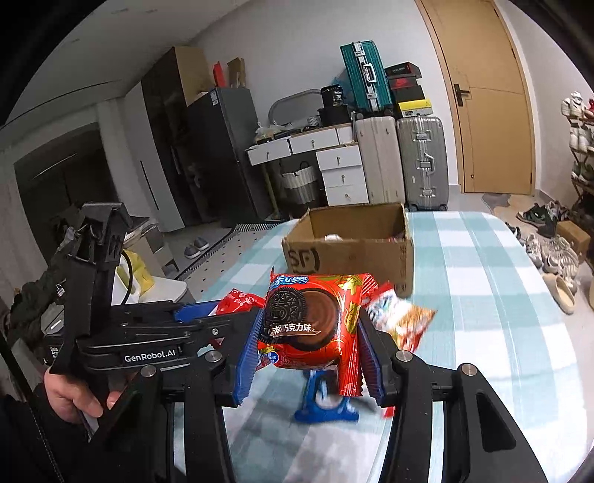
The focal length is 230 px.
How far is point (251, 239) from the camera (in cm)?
211.8
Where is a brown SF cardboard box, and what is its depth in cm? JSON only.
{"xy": [368, 230], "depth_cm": 49.9}
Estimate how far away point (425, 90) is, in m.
1.569
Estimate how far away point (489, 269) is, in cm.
34.7
